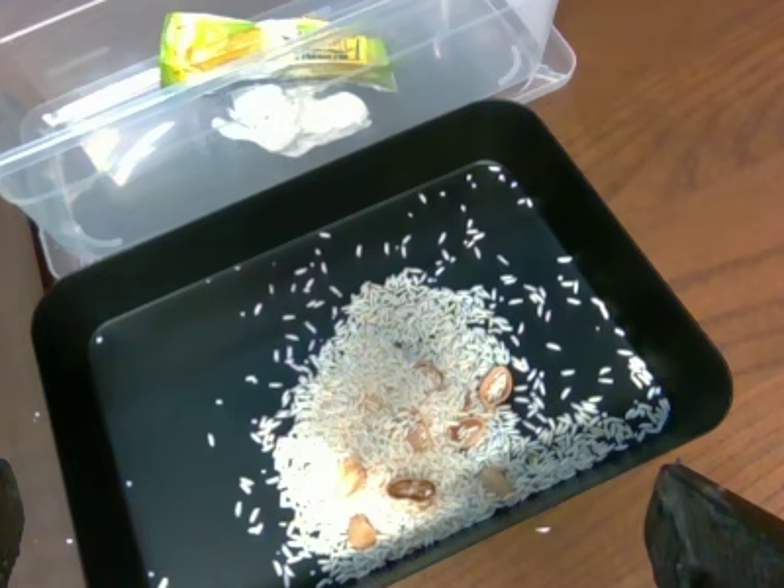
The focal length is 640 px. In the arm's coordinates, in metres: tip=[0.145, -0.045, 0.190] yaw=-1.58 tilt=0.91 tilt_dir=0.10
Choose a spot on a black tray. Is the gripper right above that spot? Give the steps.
Black tray: at (149, 334)
Going straight down, the gripper lands at: (388, 577)
Error right in the image ≈ -0.119 m
Error up in the image ≈ 0.115 m
Image right, in the arm's axes = (cos(yaw), sin(yaw)) = (cos(-1.58), sin(-1.58)) = (-0.009, -1.000)
Image up, in the arm's axes = (-sin(yaw), cos(yaw)) = (1.000, -0.009)
Move = error right · image right + error up · image up = -0.119 · (-0.009, -1.000) + 0.115 · (1.000, -0.009) = (0.116, 0.118) m
Target = tip + move = (0.145, -0.045) + (0.116, 0.118) = (0.261, 0.073) m
Length of the move = √(0.116² + 0.118²) = 0.165 m
Lined up (within 0.02 m)? 0.165 ≥ 0.02, so no
